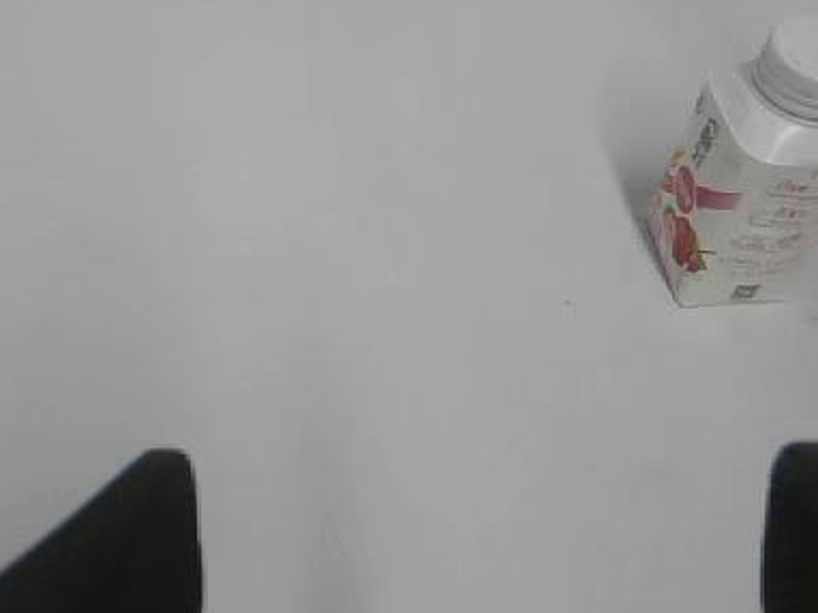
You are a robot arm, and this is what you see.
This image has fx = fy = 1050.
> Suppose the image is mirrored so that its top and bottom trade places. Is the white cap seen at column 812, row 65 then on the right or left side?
Right.
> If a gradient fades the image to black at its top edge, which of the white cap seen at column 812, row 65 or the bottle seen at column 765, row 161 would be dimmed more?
The white cap.
